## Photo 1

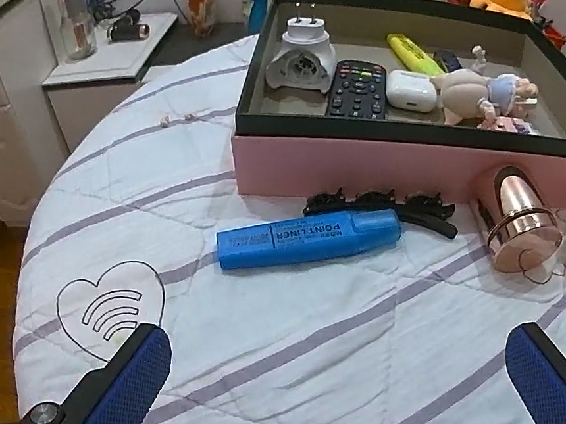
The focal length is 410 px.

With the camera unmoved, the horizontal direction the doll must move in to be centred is left.
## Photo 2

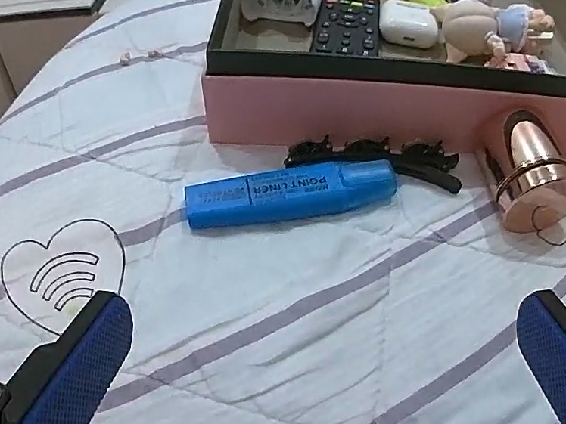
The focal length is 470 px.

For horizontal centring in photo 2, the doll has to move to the left.
